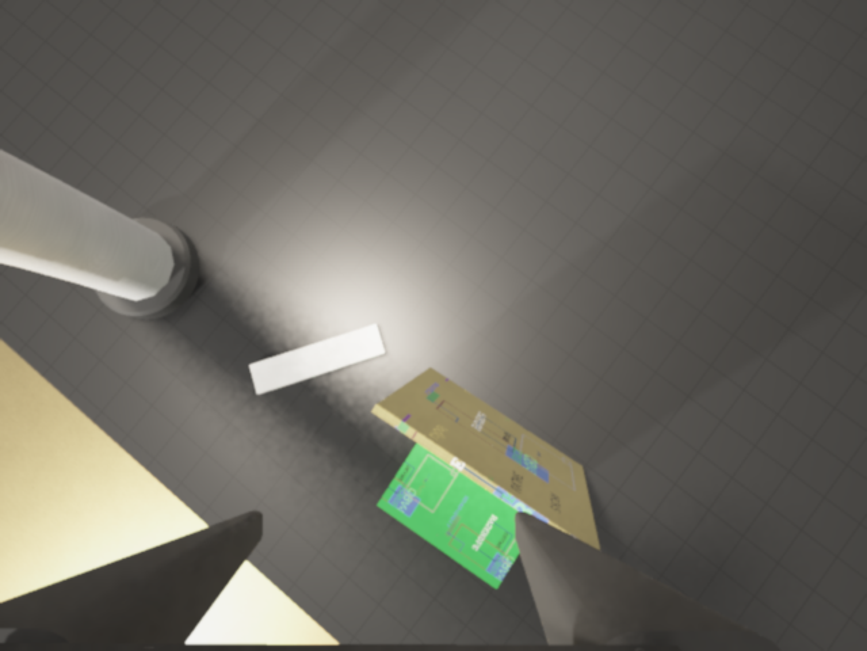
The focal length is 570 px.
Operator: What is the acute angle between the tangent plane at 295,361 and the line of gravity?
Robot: Roughly 90 deg.
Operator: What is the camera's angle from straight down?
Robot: Roughly 9 deg.
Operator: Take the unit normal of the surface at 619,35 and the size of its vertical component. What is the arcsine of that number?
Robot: Roughly 90 deg.
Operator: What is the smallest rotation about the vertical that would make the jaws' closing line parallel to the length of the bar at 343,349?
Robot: Roughly 17 deg.
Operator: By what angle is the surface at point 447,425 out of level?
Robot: Roughly 76 deg.
